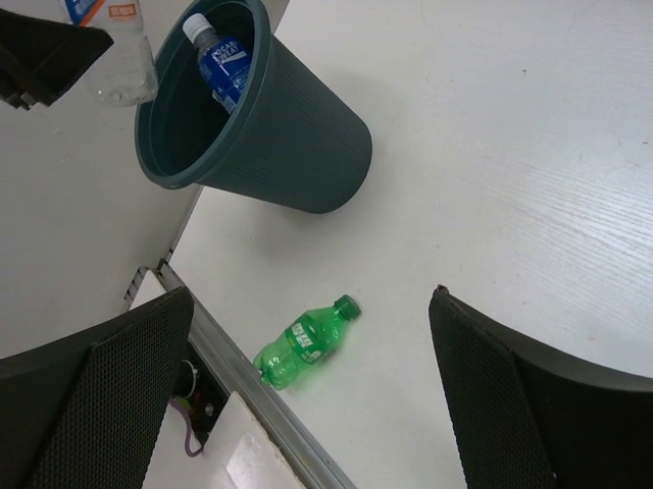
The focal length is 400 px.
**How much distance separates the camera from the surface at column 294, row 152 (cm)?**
45.2 centimeters

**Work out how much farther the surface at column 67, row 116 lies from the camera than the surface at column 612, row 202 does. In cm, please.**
29.5 centimeters

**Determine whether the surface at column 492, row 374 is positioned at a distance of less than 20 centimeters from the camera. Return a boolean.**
true

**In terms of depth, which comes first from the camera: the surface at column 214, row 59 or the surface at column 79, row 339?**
the surface at column 79, row 339

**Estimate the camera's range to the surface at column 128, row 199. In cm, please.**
82.4 centimeters

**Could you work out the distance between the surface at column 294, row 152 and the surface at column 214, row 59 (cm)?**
13.9 centimeters

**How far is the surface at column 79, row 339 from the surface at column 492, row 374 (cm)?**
9.8 centimeters

